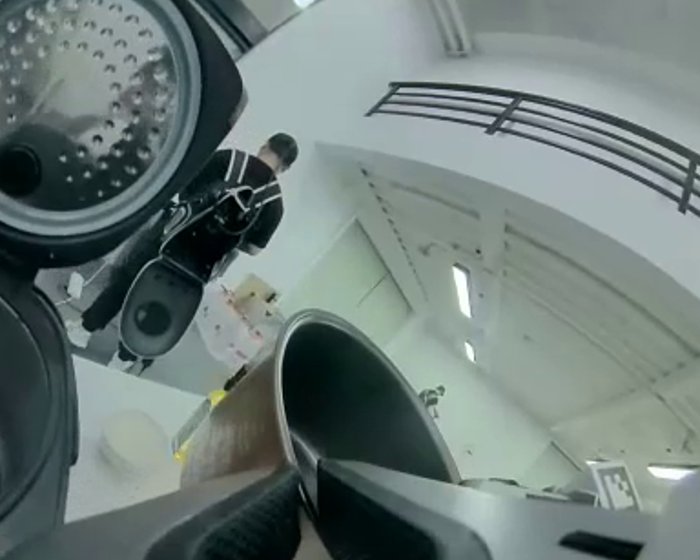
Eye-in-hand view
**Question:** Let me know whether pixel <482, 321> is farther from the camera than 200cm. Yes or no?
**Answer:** yes

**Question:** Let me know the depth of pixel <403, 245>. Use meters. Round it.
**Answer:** 4.47m

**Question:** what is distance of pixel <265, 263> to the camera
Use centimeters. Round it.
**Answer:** 333cm

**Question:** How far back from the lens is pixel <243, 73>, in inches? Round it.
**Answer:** 89in

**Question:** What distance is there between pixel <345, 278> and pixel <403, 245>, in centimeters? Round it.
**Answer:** 107cm

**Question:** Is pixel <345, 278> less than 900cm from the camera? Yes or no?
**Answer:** yes

